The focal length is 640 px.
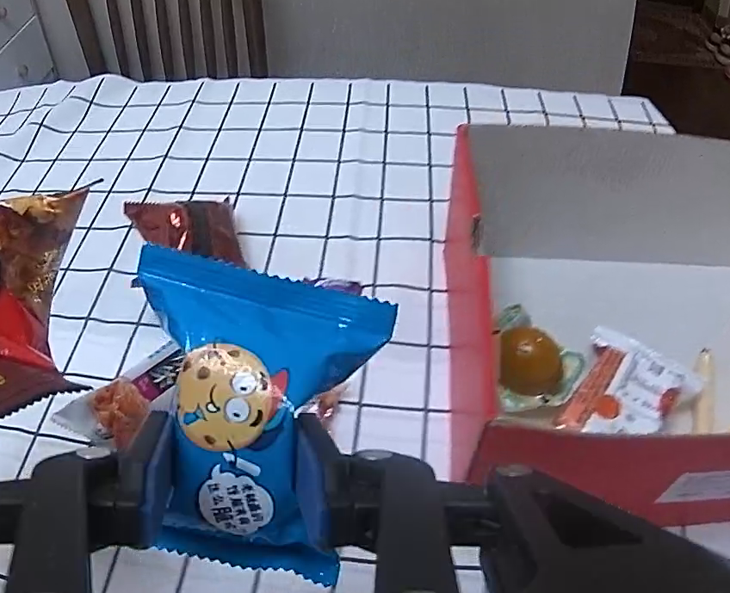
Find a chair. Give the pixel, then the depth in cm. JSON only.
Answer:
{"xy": [167, 5], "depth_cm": 110.1}

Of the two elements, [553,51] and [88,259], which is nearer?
[88,259]

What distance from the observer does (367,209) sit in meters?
0.469

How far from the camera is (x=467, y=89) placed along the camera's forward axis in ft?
1.929

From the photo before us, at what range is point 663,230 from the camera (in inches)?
15.97

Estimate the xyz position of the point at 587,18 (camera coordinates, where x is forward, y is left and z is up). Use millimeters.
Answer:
(1156, -471, 544)

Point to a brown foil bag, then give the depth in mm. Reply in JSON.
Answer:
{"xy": [193, 229], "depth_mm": 381}

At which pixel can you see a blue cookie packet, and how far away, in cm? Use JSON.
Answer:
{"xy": [249, 379], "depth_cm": 12.3}

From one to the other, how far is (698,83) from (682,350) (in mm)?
2188

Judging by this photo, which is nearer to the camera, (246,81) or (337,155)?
(337,155)

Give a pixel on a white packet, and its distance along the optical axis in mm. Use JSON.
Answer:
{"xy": [111, 410], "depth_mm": 294}

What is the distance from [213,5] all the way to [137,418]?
998 mm

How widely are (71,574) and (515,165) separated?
0.357 m

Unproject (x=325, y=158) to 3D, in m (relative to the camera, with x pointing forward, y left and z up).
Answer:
(0.510, 0.030, 0.111)

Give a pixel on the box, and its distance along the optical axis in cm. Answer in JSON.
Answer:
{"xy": [679, 466], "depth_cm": 24.4}

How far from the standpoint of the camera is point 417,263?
429 mm

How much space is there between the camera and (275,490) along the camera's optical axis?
4.82 inches

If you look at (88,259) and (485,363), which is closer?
(485,363)

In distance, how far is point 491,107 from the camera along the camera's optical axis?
1.856 feet

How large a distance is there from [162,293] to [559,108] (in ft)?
1.713

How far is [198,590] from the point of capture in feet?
0.916

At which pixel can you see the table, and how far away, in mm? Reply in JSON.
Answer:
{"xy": [335, 173], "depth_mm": 498}

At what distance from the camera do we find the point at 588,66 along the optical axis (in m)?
1.234
